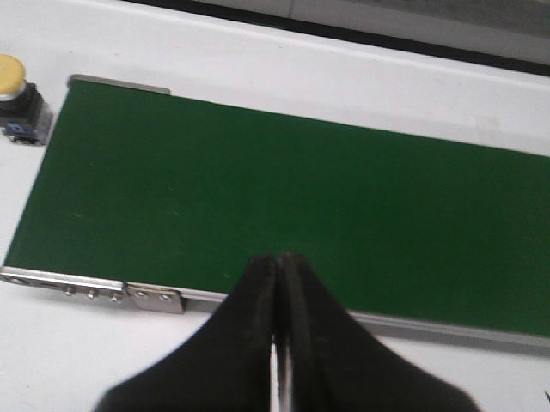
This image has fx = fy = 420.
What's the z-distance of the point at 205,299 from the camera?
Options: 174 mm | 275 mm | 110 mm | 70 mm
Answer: 275 mm
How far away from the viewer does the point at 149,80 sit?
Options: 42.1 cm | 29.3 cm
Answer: 42.1 cm
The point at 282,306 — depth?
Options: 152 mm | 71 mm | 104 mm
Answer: 104 mm
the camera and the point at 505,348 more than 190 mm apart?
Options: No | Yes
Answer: Yes
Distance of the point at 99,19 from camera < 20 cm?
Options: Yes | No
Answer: No
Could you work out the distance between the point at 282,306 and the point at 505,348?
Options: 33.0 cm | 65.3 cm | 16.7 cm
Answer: 33.0 cm
